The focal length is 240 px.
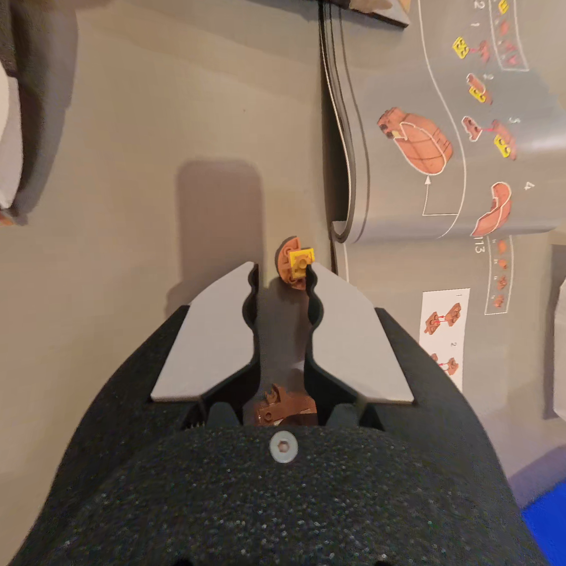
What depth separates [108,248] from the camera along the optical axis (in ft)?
0.446

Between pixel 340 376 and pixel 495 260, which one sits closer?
pixel 340 376

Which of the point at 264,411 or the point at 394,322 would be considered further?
the point at 264,411

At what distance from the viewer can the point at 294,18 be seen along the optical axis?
13.8 centimetres

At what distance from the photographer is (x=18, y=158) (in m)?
0.108

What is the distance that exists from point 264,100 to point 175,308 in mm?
134

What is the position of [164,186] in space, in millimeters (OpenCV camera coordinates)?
(-68, -56, 137)

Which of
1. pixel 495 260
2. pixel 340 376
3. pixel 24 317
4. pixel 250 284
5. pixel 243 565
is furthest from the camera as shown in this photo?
pixel 495 260

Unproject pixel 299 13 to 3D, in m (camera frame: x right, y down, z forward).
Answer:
(0.010, -0.157, 0.138)

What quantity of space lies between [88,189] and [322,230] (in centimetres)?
13.6

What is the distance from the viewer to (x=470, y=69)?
13.9 cm

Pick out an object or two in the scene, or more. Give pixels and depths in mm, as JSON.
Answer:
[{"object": "open instruction booklet", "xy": [444, 122], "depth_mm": 123}]

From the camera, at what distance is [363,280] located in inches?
5.84

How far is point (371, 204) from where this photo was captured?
11.6 centimetres

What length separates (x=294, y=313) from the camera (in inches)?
6.00

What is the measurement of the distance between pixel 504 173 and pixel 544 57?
0.118 metres

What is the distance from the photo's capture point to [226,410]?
59 millimetres

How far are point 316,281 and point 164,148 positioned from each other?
0.115 m
